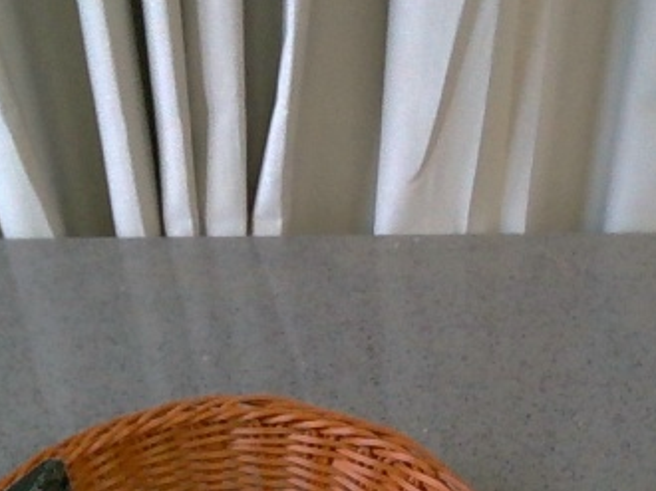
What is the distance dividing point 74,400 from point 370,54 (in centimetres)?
32.1

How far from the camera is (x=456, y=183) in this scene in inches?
24.48

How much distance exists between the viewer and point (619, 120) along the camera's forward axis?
2.008ft

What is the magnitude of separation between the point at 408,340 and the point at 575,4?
265 mm

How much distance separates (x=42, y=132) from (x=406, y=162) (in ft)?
0.957

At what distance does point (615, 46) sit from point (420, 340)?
26.5 centimetres

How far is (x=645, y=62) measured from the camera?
0.576 m

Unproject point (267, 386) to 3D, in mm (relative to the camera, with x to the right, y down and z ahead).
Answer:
(-37, 88, 487)

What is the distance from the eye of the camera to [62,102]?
64.0 cm

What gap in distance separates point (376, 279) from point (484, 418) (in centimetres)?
16.9

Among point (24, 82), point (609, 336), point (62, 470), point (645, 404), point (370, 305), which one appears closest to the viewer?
point (62, 470)

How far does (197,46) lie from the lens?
58.5 cm

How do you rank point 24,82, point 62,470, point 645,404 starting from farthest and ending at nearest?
point 24,82 > point 645,404 > point 62,470

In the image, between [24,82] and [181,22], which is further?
[24,82]

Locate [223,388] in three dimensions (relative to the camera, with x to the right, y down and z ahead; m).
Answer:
(-0.065, 0.089, 0.486)

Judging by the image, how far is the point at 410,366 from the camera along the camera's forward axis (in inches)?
19.72

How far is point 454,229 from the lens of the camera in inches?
25.54

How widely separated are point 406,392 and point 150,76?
31.7 centimetres

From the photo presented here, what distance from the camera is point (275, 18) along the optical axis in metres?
0.583

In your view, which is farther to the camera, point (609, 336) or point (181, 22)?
point (181, 22)

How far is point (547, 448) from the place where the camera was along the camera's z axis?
1.418 ft

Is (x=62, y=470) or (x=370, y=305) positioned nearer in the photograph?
(x=62, y=470)

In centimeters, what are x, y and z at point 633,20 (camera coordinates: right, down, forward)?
(21.6, -15.8, 57.1)
